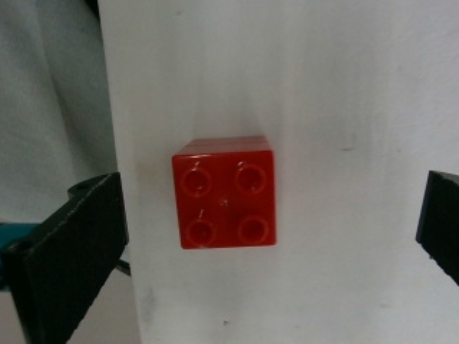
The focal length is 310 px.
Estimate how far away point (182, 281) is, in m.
0.146
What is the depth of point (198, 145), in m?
0.113
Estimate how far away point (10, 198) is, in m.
0.194
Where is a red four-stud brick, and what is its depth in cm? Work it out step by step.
Location: (224, 192)
Endpoints: (175, 195), (274, 190)
Size in pixels = √((274 − 175)² + (195 − 190)²) = 99 px
Actual size ≈ 3.1 cm
Depth = focal length × actual size ÷ size in pixels = 310 × 3.1 ÷ 99 = 9.7 cm
